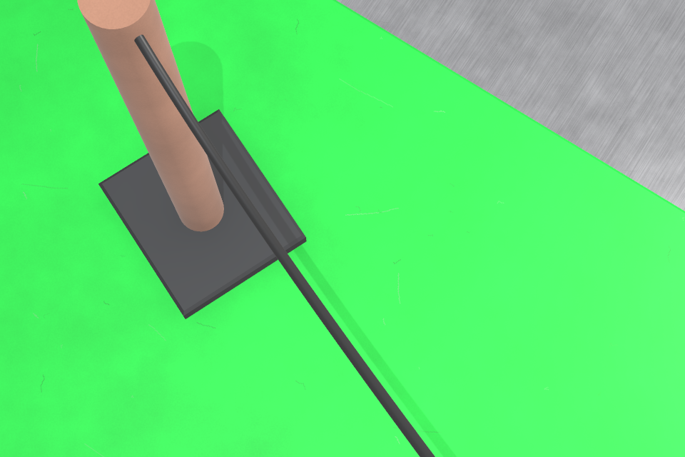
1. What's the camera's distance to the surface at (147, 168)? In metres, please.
0.782 meters.
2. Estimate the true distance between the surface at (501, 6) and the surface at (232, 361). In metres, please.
1.049 meters.
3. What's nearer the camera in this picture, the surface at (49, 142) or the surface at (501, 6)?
The surface at (49, 142).
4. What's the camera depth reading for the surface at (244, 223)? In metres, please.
0.773 meters.
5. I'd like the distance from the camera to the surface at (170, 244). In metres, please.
0.770 meters.
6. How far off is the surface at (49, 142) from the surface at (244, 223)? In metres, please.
0.140 meters.
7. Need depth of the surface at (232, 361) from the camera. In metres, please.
0.767 meters.
